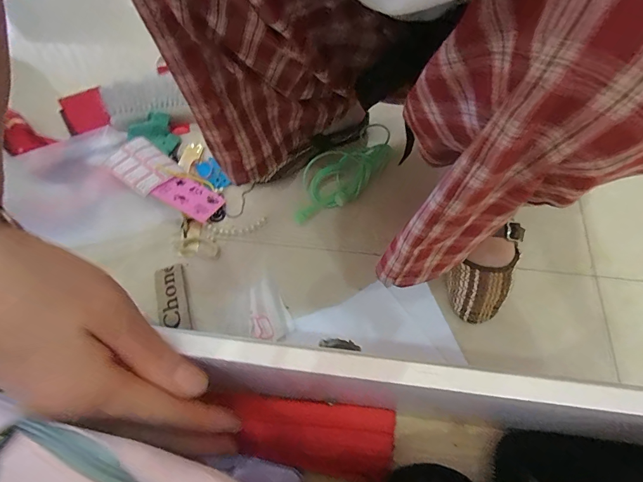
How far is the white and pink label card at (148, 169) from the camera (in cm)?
60.2
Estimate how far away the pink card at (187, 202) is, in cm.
58.4
